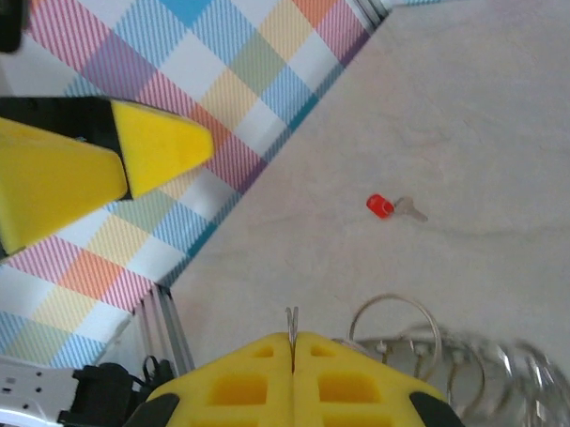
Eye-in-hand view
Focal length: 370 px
Input: depth of point <33, 54>
No need to be exact.
Output: 553 mm.
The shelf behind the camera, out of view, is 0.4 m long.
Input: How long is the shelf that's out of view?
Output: 0.4 m
Input: How far away from the viewer does point <248, 339> sit? No need to be exact.
Output: 502 mm.
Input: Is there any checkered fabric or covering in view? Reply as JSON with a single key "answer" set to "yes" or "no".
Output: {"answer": "yes"}
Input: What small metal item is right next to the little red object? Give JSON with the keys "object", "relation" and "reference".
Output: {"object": "key", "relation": "next to", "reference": "red object"}
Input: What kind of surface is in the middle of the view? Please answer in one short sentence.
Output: It is a plain, flat, greyish-beige surface with faint markings.
Input: Which one is deeper in the image, the key located at <380, 206> or point <423, 371>?
Output: The key located at <380, 206>.
Input: What's the range from the camera to point <70, 287>? No need to be exact.
Output: 710 mm.
